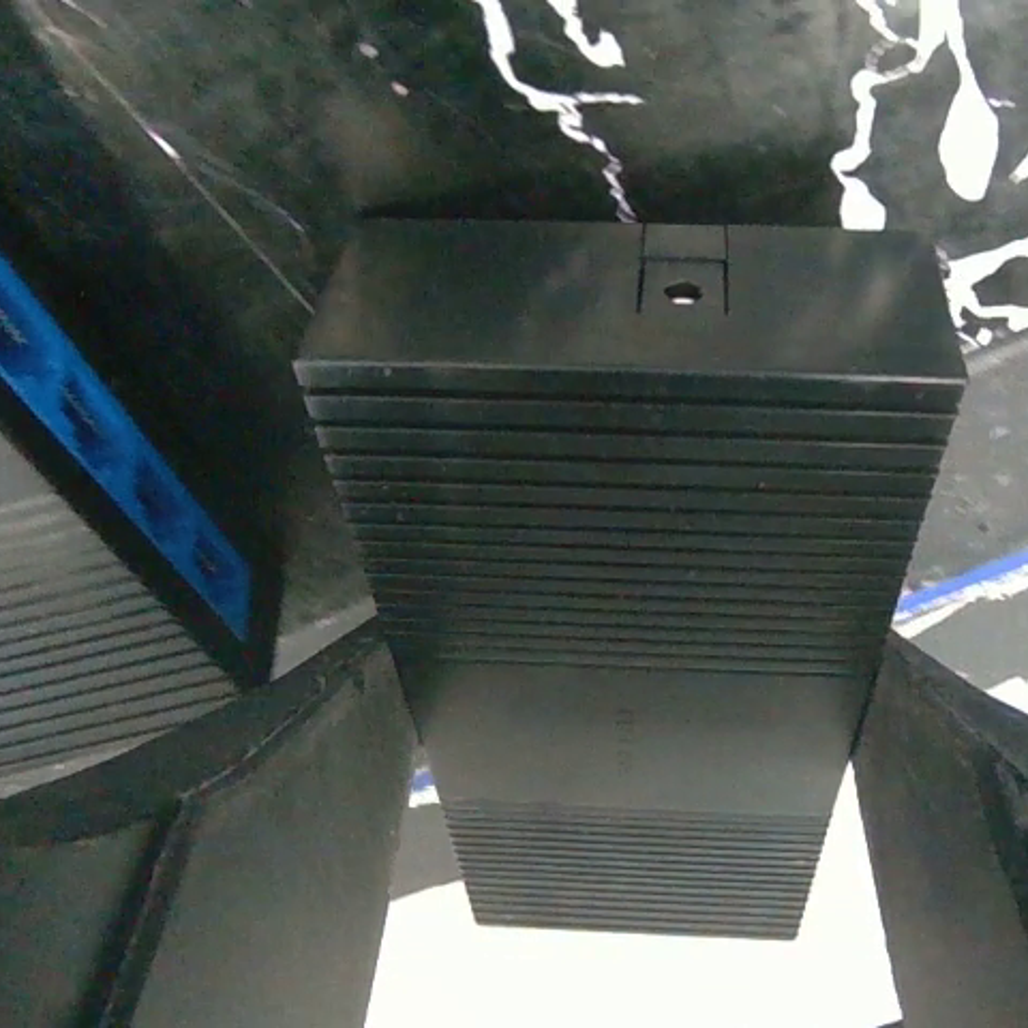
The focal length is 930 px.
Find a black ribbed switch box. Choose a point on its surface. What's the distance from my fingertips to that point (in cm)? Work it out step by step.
Where the fingertips would meet: at (632, 633), depth ≈ 14.9 cm
Black ribbed switch box: at (628, 405), depth ≈ 9.1 cm
Ahead = object depth - fingertip depth = 9.1 - 14.9 = -5.8 cm
Right of the fingertips ≈ 0.1 cm
Down from the fingertips ≈ -2.9 cm
Total distance = √(ahead² + right² + down²) = √((-5.8)² + 0.1² + (-2.9)²) = 6.5 cm
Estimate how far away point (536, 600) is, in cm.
11.4
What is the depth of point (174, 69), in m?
0.09
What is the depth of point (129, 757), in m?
0.09
